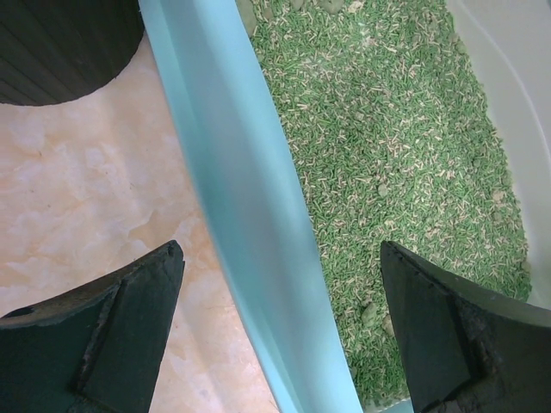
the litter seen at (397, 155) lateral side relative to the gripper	Right
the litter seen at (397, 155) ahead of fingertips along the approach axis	14.8 centimeters
